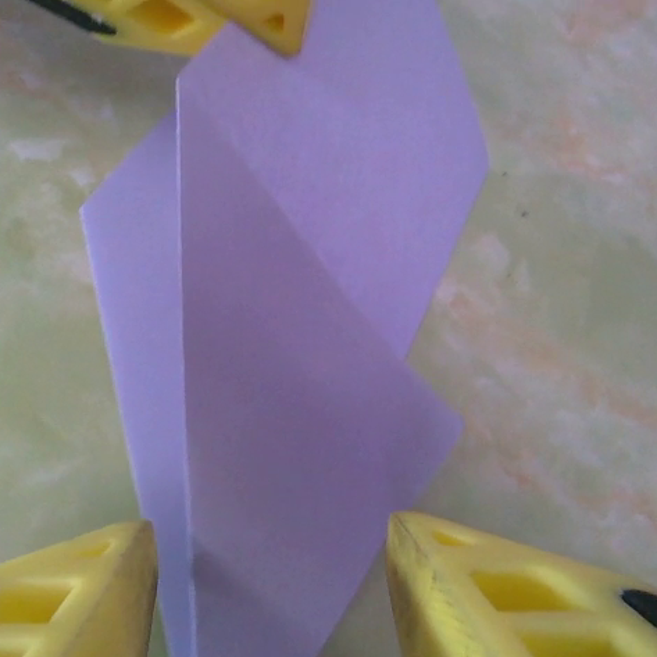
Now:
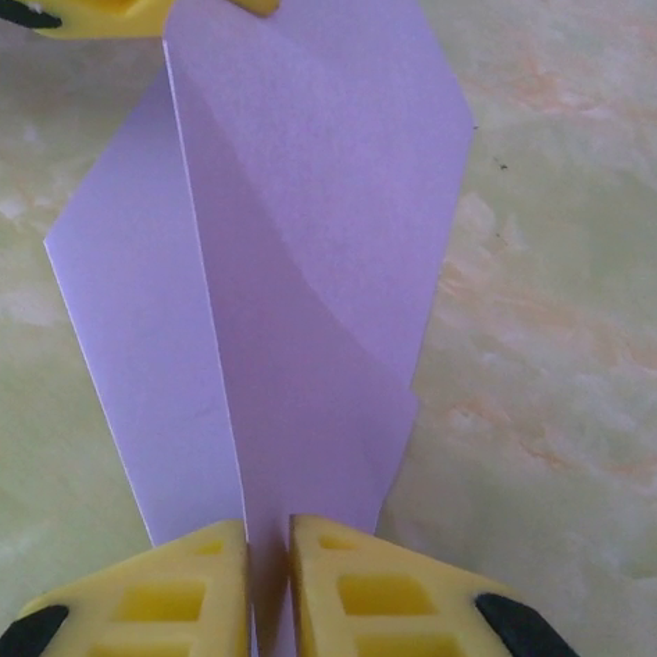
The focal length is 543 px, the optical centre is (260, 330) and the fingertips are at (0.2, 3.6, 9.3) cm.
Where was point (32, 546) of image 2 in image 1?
[66, 477]
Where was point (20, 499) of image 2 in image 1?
[59, 435]
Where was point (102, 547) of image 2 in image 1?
[124, 489]
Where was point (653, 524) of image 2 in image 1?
[601, 552]
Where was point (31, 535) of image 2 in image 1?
[66, 467]
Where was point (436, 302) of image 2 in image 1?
[442, 324]
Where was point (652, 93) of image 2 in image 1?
out of view
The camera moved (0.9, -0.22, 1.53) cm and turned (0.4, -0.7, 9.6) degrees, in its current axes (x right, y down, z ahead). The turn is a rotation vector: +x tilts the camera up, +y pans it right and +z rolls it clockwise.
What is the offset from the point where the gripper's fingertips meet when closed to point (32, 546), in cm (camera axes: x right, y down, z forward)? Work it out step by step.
In image 1: (66, 477)
Lens distortion: small
Without the rotation = (66, 477) rotated by (-0.4, 0.7, -9.6) degrees = (100, 510)
Disparity in x = 100 - 32 = 68 px
Pixels from centre = 100 - 260 = -160 px
Depth = (focal length * move right - pixels from centre * move ahead) / disparity = (543 * 0.9 - (-160) * 1.53) / 68 = (488.7 - (-244.8)) / 68 = 733.5 / 68 = 10.8 cm
Right of the camera = (x - centre x) * depth / focal length = (32 - 260) * 10.8 / 543 = -4.5 cm
Down from the camera = (y - centre y) * depth / focal length = (546 - 330) * 10.8 / 543 = 4.3 cm
Offset = (right, down, depth) - fingertips = (-4.5, 4.3, 10.8) - (0.2, 3.6, 9.3) = (-4.7, 0.7, 1.5) cm
If I closed now, would that point be between the fingertips? maybe
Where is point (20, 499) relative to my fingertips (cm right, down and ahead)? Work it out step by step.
In image 1: (59, 435)
Lens distortion: small
Without the rotation = (59, 435) rotated by (-0.4, 0.7, -9.6) degrees = (87, 470)
Disparity in x = 87 - 20 = 67 px
Pixels from centre = 87 - 260 = -173 px
Depth = (focal length * move right - pixels from centre * move ahead) / disparity = (543 * 0.9 - (-173) * 1.53) / 67 = (488.7 - (-264.69)) / 67 = 753.39 / 67 = 11.2 cm
Right of the camera = (x - centre x) * depth / focal length = (20 - 260) * 11.2 / 543 = -5.0 cm
Down from the camera = (y - centre y) * depth / focal length = (499 - 330) * 11.2 / 543 = 3.5 cm
Offset = (right, down, depth) - fingertips = (-5.0, 3.5, 11.2) - (0.2, 3.6, 9.3) = (-5.2, -0.1, 1.9) cm
If I closed now, would that point be between the fingertips? no
